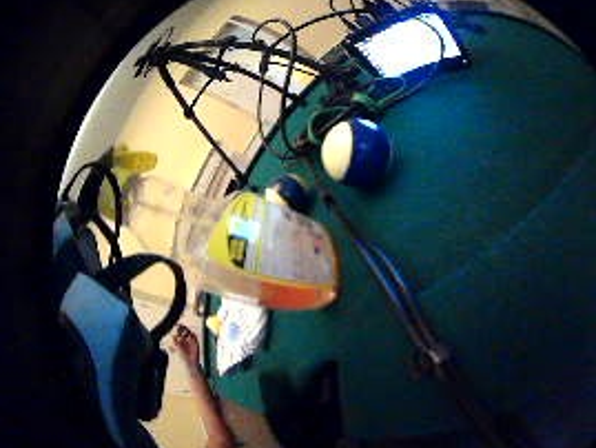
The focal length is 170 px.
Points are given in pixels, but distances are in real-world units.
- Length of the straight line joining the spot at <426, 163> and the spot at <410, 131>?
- 4.7 cm
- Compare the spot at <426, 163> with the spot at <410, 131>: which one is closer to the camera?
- the spot at <426, 163>
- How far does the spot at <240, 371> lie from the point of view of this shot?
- 23.6 cm
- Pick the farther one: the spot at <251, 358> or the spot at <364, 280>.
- the spot at <251, 358>
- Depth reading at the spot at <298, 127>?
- 53.3 cm
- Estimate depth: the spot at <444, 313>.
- 6.0 cm
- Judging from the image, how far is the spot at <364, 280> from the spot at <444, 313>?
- 6.3 cm
